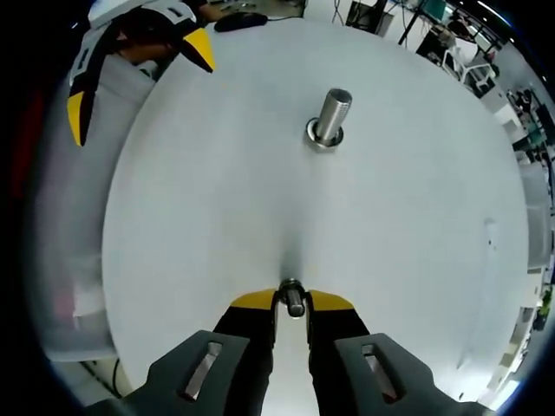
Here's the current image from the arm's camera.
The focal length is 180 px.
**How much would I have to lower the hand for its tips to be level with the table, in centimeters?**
2.0 cm

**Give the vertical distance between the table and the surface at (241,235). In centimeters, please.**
0.0 cm

